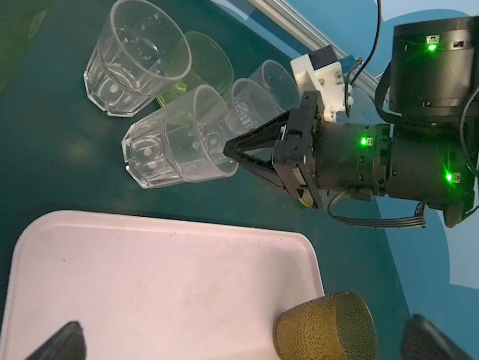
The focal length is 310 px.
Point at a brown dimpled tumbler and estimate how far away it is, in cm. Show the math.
Location: (325, 336)
Edge pixels: (274, 335), (376, 335)
Size in pixels = 376 - 274 = 102 px
True size: about 11.0 cm
Distance from the camera = focal length * true size / size in pixels = 310 * 11.0 / 102 = 33.4 cm
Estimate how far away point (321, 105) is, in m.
0.27
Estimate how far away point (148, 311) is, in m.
0.28
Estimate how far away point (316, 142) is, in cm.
25.2
